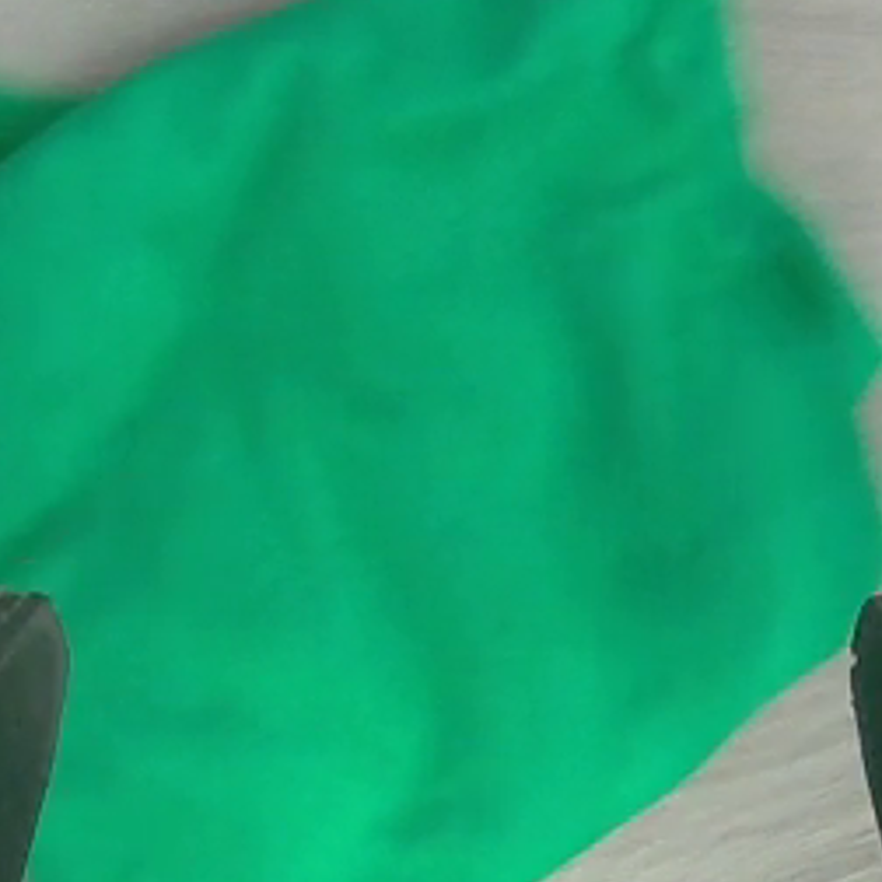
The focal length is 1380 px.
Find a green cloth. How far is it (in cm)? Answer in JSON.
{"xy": [386, 355], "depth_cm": 28.3}
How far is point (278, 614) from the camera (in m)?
0.270
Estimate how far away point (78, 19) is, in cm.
27.5
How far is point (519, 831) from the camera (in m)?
0.301
